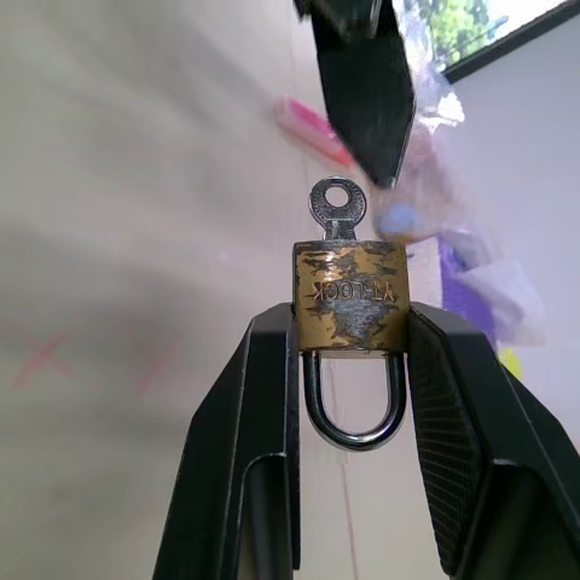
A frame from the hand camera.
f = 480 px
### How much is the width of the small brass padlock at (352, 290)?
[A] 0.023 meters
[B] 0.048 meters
[A]

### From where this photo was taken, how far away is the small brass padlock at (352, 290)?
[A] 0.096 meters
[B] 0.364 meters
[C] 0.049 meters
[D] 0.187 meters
[A]

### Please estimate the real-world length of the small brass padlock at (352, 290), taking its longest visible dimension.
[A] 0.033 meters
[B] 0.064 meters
[B]

